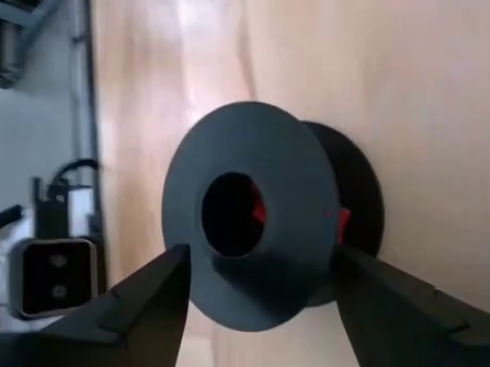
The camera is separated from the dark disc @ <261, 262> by 0.10m.
